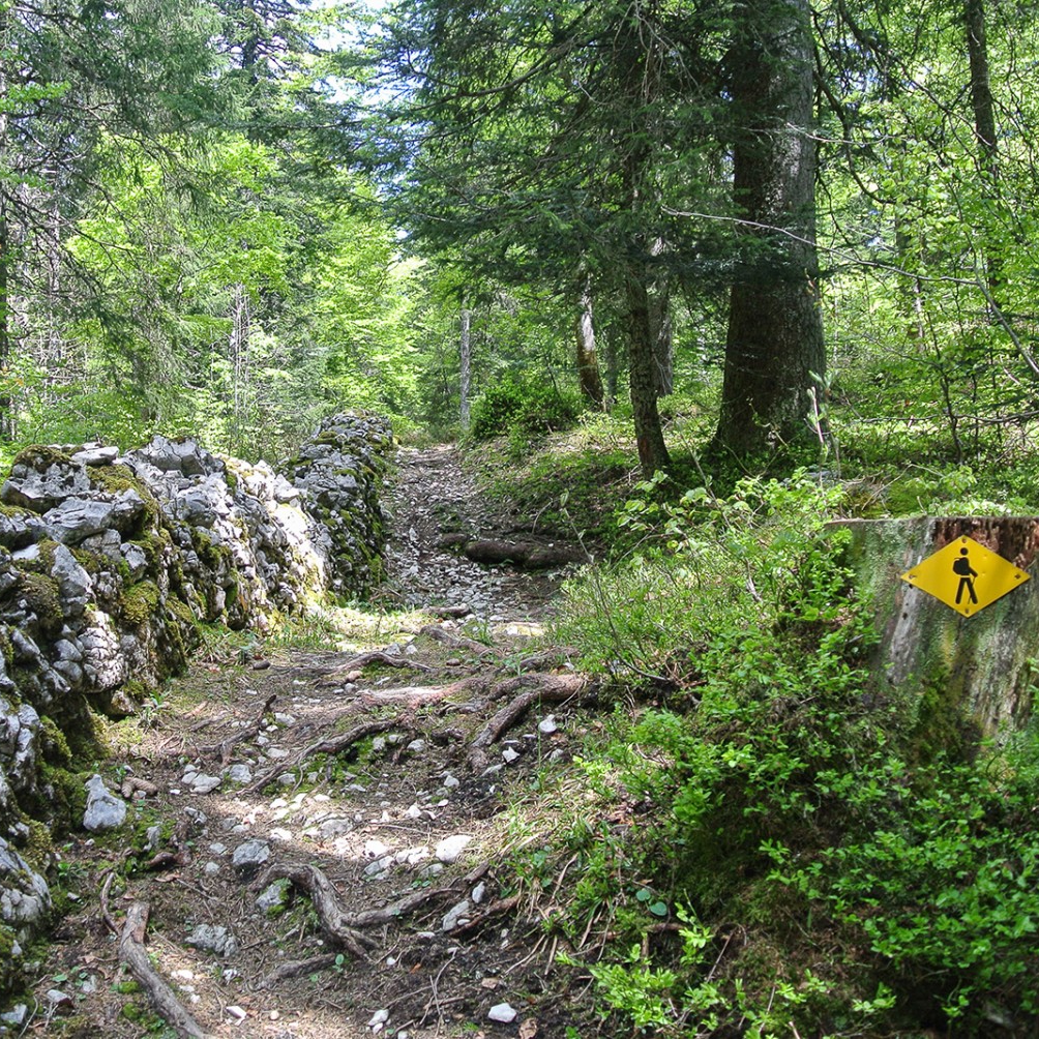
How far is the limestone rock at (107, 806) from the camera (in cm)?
420.3
